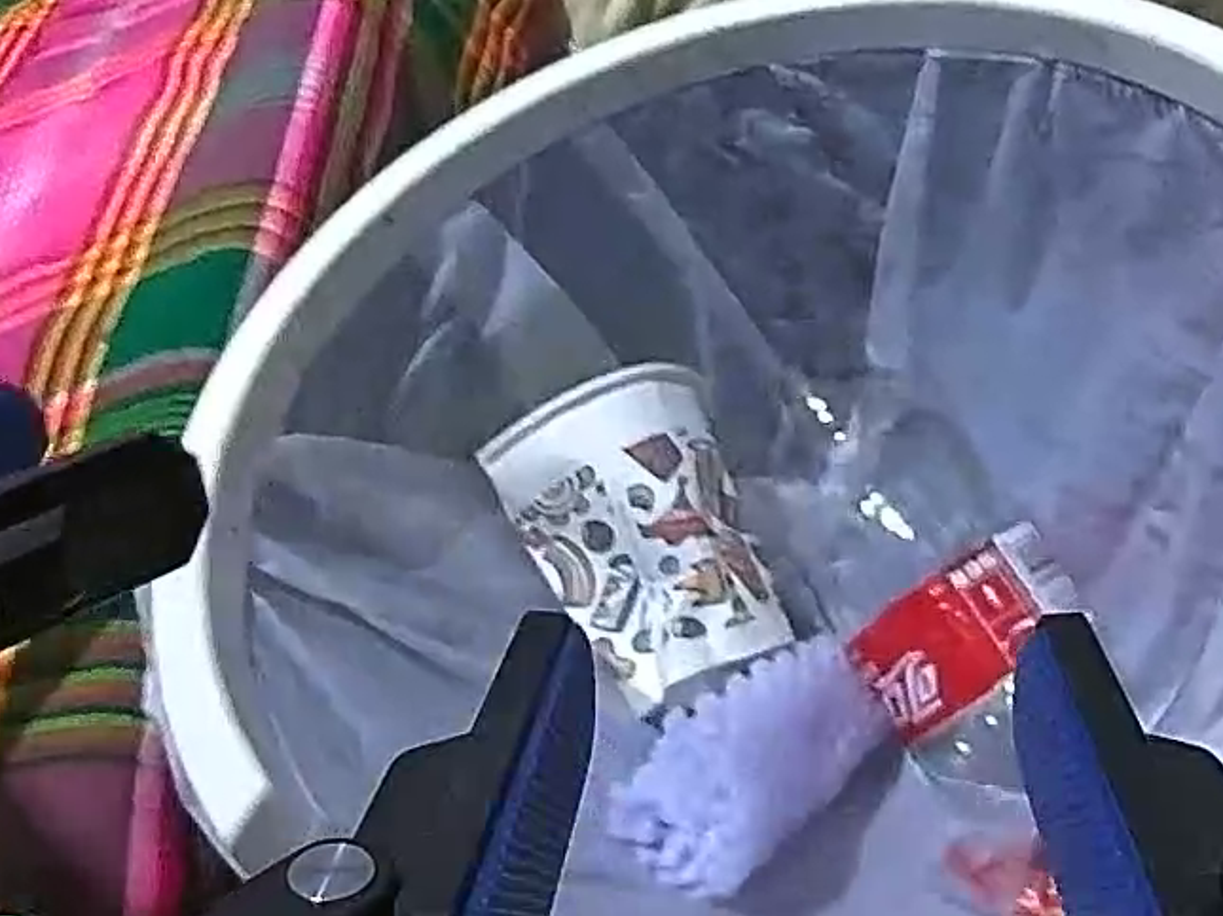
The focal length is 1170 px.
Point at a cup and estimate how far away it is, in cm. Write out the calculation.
Pixel: (613, 482)
Endpoints: (572, 389), (722, 670)
Apparent size = sqrt((722 - 572)^2 + (670 - 389)^2) = 319 px
True size ≈ 7.8 cm
Depth = focal length * true size / apparent size = 1170 * 7.8 / 319 = 28.6 cm
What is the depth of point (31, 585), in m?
0.112
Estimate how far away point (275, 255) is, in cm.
27.7
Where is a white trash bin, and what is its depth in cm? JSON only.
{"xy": [708, 184], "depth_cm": 30.2}
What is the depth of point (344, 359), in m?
0.249
